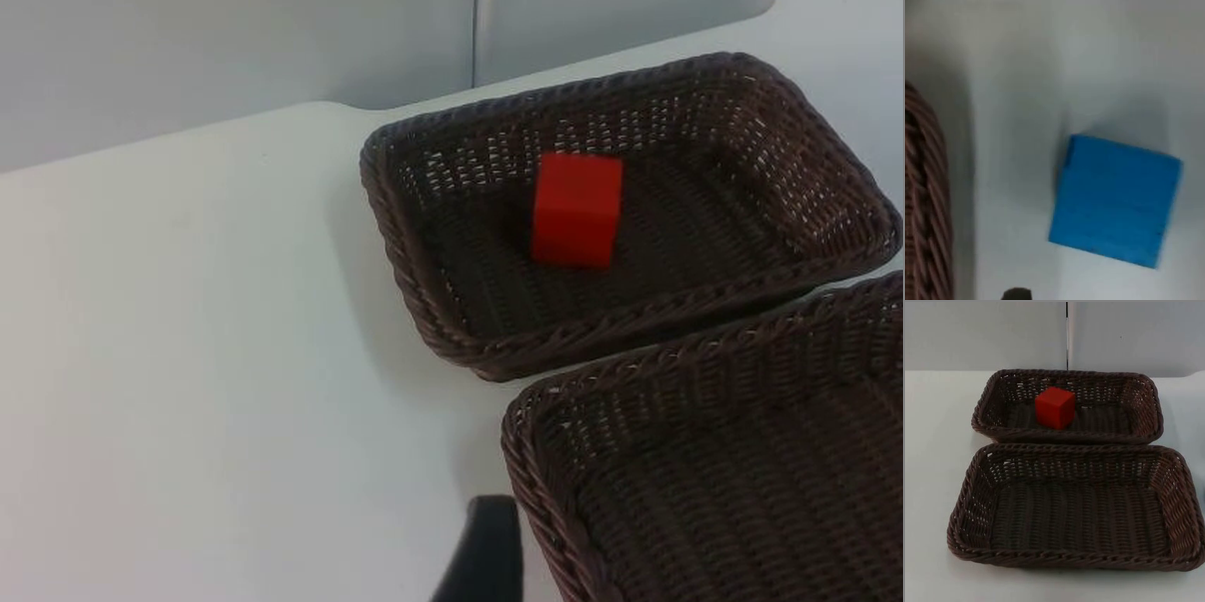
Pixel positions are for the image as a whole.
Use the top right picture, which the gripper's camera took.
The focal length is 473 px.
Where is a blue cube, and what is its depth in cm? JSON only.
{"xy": [1116, 201], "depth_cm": 20.8}
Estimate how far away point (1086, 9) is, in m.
0.250
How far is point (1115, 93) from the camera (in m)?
0.252
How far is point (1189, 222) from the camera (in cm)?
25.5
